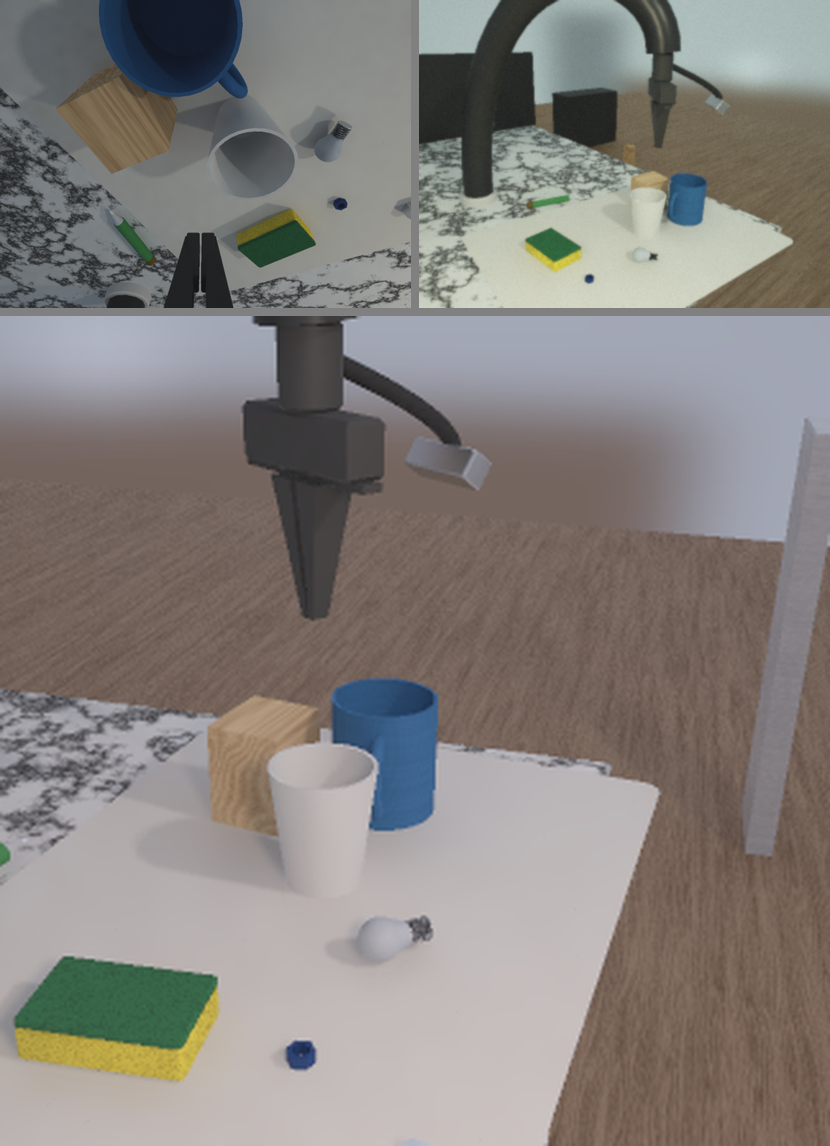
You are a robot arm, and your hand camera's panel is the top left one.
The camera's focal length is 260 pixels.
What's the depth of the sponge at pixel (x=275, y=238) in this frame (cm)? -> 39.0 cm
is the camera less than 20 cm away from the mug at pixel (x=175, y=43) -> No
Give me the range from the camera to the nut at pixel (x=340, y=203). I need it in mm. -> 376 mm
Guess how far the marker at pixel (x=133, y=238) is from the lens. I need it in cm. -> 41.4 cm
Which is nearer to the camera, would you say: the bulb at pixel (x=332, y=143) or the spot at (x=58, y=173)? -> The bulb at pixel (x=332, y=143)
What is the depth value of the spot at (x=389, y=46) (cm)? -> 26.2 cm
